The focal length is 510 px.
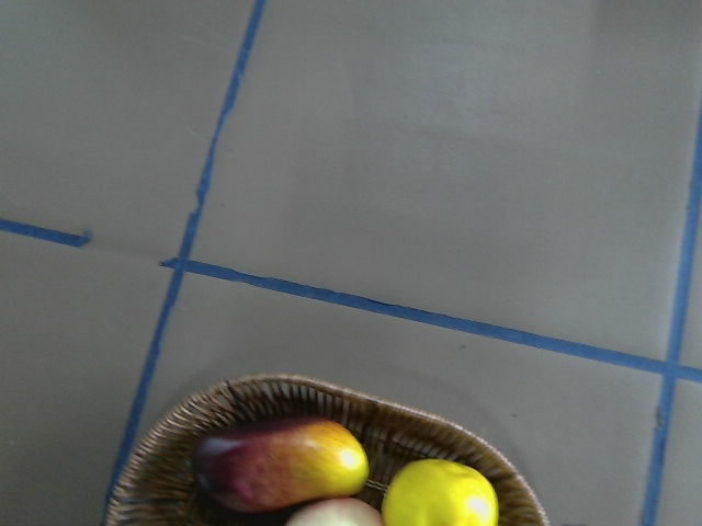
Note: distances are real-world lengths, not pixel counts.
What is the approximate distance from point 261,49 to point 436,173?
0.640 ft

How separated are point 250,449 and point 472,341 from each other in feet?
0.612

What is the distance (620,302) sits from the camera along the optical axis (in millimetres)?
400

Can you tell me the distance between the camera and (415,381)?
1.314 feet

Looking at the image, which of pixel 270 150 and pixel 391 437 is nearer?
pixel 391 437

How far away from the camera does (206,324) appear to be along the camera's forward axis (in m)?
0.420

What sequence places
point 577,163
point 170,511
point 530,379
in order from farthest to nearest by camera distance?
point 577,163, point 530,379, point 170,511

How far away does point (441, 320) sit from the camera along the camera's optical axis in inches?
16.02

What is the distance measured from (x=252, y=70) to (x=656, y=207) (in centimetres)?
36.2

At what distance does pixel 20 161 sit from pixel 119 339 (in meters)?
0.190

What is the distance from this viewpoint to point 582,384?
15.47 inches

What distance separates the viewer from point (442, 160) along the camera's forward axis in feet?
1.410

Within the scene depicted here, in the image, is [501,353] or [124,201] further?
[124,201]

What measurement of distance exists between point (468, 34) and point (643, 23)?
150 millimetres

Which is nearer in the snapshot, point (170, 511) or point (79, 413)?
point (170, 511)

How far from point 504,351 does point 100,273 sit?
342 millimetres

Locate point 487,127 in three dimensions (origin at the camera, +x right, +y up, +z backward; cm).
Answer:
(11.5, 11.4, -43.2)

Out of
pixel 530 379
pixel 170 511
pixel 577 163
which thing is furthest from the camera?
pixel 577 163

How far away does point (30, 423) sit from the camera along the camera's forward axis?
41.6 cm

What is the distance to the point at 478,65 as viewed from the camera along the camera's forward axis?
1.449 feet

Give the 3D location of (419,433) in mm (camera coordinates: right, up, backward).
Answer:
(48, -123, -362)

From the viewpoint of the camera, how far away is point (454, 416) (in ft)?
1.294

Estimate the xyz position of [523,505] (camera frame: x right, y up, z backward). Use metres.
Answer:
(0.116, -0.166, -0.344)
